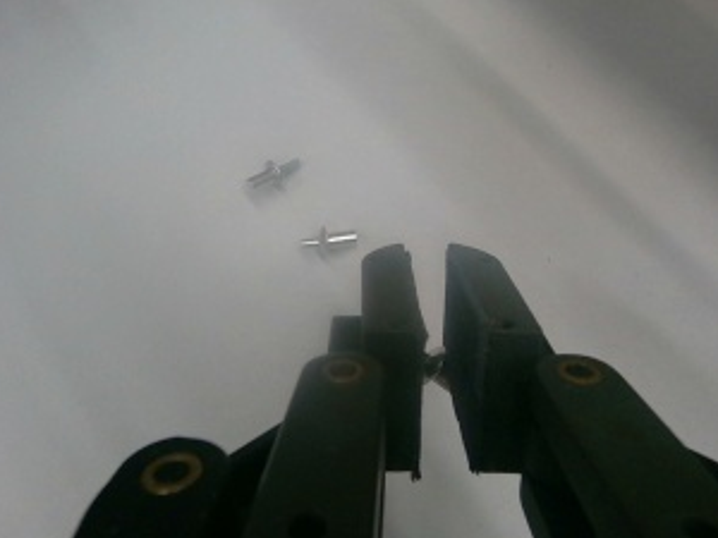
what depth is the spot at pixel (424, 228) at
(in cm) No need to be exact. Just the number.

16

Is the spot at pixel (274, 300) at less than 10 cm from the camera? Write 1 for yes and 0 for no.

0

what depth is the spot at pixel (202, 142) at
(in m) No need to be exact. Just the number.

0.18

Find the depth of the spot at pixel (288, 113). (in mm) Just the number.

179

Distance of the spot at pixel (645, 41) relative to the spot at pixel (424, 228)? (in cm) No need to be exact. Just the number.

10

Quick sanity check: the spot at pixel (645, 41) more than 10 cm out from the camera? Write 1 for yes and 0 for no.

1

